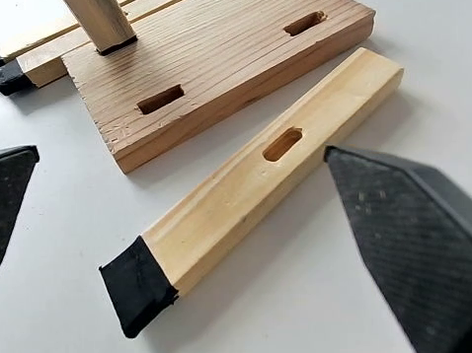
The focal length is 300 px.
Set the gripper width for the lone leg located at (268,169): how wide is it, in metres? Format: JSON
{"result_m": 0.036}

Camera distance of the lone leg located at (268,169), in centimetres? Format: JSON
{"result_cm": 17.0}

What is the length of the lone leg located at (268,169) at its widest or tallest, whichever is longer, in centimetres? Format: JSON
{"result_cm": 22.2}

